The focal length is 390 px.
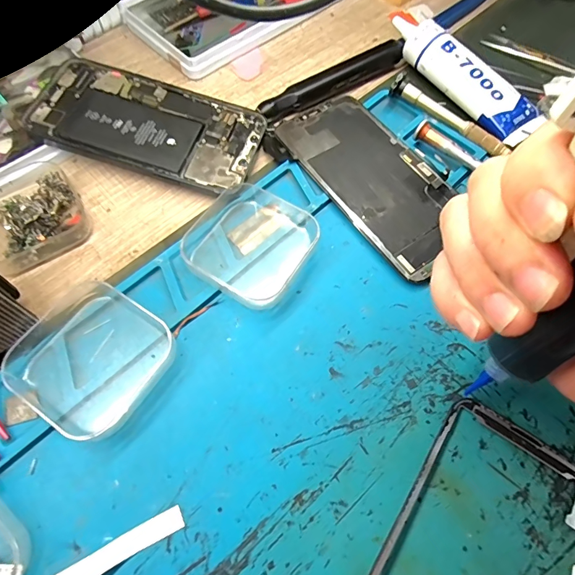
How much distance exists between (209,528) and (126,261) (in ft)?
0.483

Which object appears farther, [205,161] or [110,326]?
[205,161]

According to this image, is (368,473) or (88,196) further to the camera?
(88,196)

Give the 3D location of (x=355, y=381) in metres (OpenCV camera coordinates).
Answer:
(0.034, 0.047, 0.196)

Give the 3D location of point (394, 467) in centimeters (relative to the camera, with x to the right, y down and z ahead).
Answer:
(4.9, 8.2, 17.8)

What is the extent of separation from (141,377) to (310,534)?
0.104m

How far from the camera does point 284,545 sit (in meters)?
0.165

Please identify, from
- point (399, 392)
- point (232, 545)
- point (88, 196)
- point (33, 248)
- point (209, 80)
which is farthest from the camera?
point (209, 80)

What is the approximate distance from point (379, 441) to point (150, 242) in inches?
6.64

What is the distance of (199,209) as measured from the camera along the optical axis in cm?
24.7

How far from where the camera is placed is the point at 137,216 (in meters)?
0.243

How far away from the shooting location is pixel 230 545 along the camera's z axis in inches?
6.45

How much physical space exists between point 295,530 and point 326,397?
5.8 cm

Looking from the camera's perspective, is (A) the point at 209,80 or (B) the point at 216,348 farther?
(A) the point at 209,80

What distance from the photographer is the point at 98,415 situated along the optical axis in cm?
18.0

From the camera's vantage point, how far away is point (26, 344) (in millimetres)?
186

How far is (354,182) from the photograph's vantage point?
24.4 cm

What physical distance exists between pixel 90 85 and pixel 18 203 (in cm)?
10.0

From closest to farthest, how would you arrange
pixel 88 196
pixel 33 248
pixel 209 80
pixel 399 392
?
1. pixel 399 392
2. pixel 33 248
3. pixel 88 196
4. pixel 209 80

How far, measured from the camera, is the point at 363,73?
29.2 centimetres

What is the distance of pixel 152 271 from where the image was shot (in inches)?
8.52

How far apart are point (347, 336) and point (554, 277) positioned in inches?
4.48

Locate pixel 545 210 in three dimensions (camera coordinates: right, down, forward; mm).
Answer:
(66, -20, 100)
